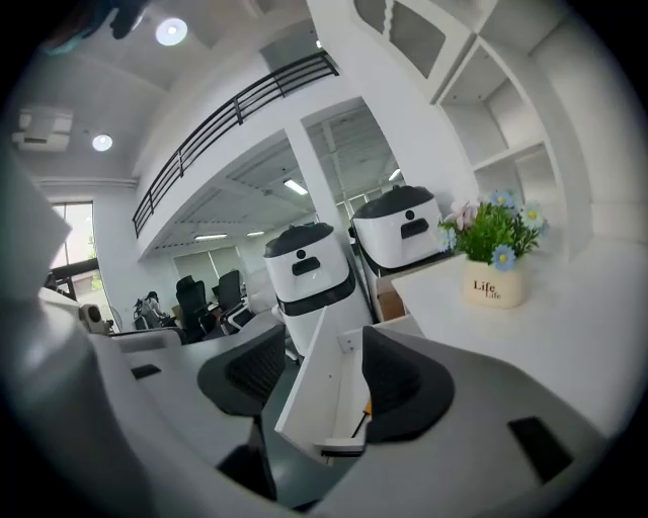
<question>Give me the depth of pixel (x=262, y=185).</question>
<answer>310.9 centimetres</answer>
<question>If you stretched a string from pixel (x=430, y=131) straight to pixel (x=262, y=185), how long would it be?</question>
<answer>328.5 centimetres</answer>
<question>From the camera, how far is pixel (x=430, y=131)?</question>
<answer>63.1 centimetres</answer>
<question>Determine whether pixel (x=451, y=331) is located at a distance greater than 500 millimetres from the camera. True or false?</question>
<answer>false</answer>
